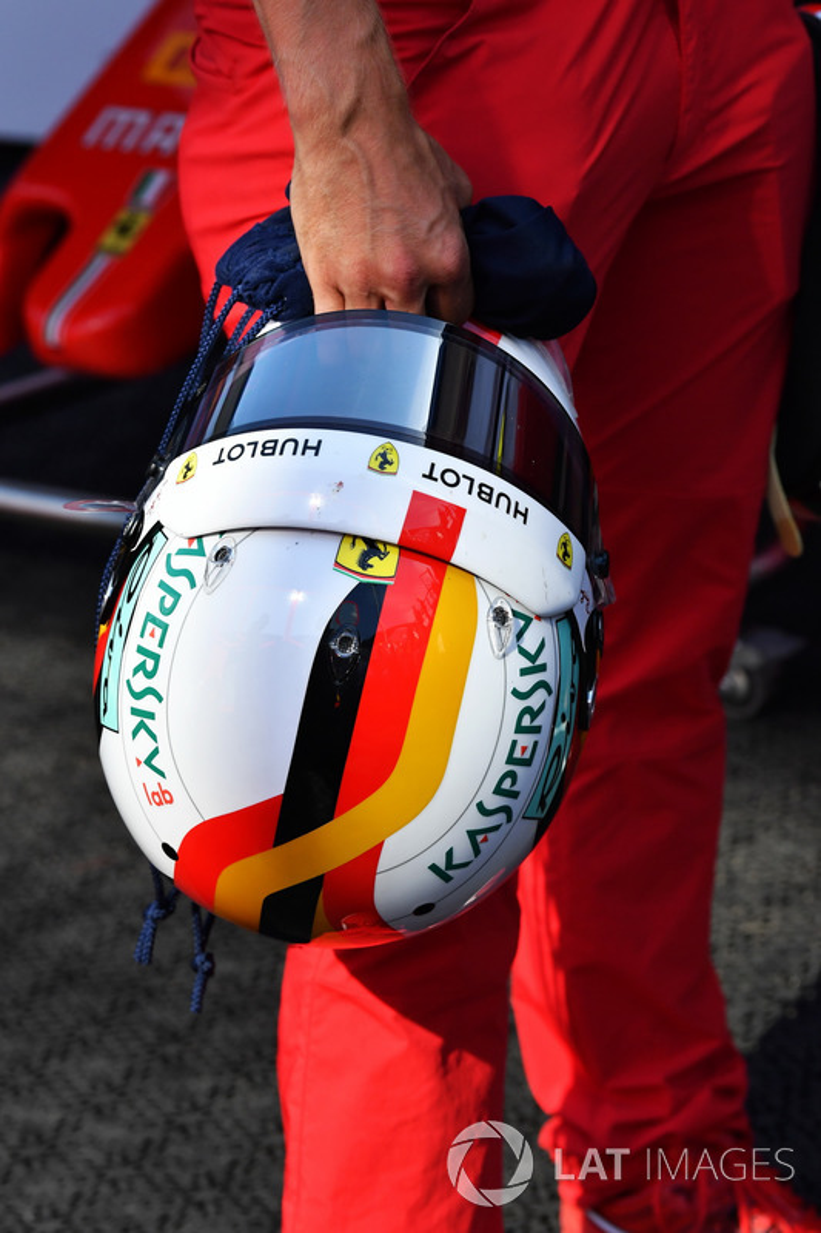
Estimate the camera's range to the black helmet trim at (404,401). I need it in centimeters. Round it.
around 103 cm
